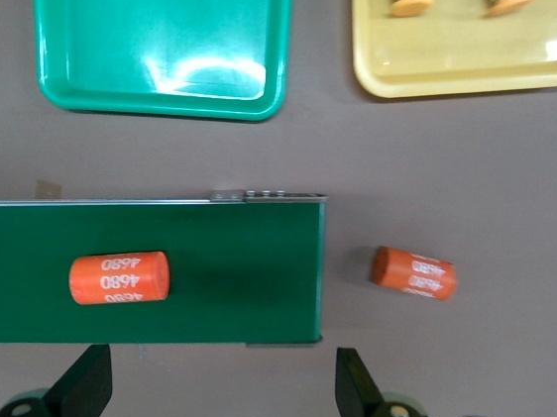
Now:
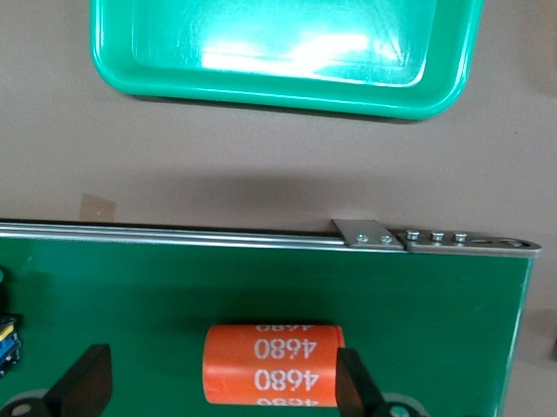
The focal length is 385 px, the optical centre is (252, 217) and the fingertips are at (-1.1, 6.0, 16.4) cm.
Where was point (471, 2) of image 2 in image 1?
[280, 47]
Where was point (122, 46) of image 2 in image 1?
[60, 75]
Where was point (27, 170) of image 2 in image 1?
out of view
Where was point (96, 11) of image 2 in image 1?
[40, 52]
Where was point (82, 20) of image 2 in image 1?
[31, 58]
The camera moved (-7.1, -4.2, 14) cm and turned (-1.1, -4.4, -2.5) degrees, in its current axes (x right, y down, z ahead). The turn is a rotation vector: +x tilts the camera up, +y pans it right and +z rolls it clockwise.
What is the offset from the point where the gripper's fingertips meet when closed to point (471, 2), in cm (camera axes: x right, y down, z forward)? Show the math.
Match in image 1: (280, 47)
Lens distortion: small
With the camera's turn undone = (280, 47) rotated by (1.1, 4.4, 2.5) degrees = (318, 39)
Shift in x = 318 - 471 = -153 px
Pixels from centre = 318 - 252 = 66 px
Depth = (focal length · move right - pixels from centre · move ahead) / shift = (385 · (-7.1) - 66 · 14) / (-153) = (-2733.5 - 924) / (-153) = -3657.5 / (-153) = 23.9 cm
Right of the camera ≈ 13.8 cm
Down from the camera ≈ -13.6 cm
From the fingertips = (right, down, depth) - fingertips = (13.8, -13.6, 23.9) - (-1.1, 6.0, 16.4) = (14.9, -19.6, 7.5) cm
Between the fingers? no
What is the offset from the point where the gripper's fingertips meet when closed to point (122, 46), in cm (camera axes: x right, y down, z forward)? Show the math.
Match in image 1: (60, 75)
Lens distortion: small, but the point shifts too little to triangulate reliably
Estimated depth ≈ 27.2 cm
Right of the camera ≈ -9.3 cm
Down from the camera ≈ -12.3 cm
From the fingertips = (right, down, depth) - fingertips = (-9.3, -12.3, 27.2) - (-1.1, 6.0, 16.4) = (-8.2, -18.3, 10.8) cm
Between the fingers? no
